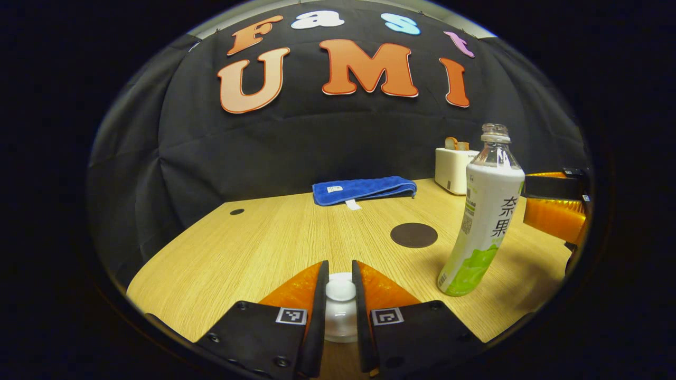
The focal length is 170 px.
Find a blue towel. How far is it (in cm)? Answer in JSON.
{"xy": [334, 191], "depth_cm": 60.2}
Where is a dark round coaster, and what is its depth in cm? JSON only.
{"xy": [414, 235], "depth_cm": 30.8}
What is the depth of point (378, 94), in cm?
50.2
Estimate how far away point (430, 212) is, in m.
0.393
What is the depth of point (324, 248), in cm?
31.4
